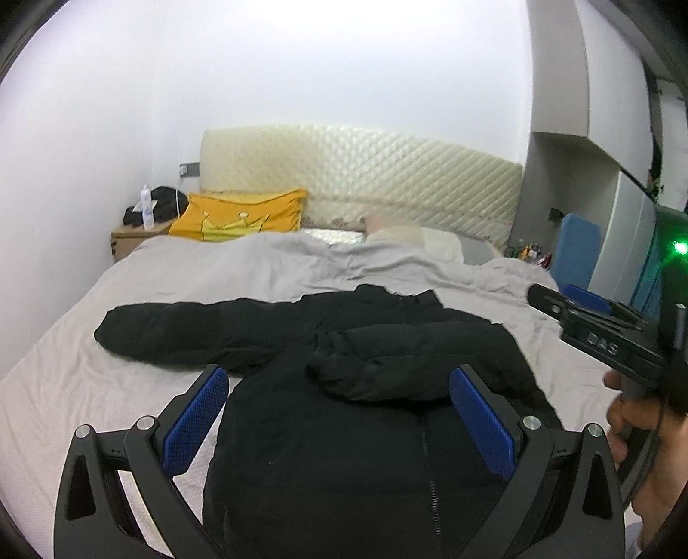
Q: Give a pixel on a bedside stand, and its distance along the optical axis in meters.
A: x=128, y=237, 1.027 meters
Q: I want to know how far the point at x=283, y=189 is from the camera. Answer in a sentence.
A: Its depth is about 1.233 meters.
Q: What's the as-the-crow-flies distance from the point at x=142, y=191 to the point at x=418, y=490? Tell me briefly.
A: Approximately 1.457 meters.
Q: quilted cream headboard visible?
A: yes
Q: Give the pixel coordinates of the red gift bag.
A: I can't see the red gift bag here.
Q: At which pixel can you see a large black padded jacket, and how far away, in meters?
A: x=344, y=430, 0.331 meters
